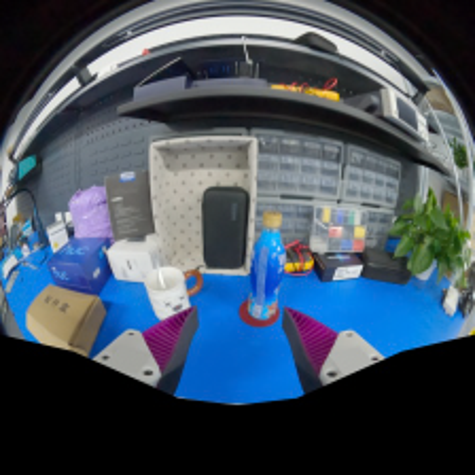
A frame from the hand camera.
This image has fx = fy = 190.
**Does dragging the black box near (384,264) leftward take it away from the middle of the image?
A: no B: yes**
A: no

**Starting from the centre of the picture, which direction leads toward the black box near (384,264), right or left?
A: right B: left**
A: right

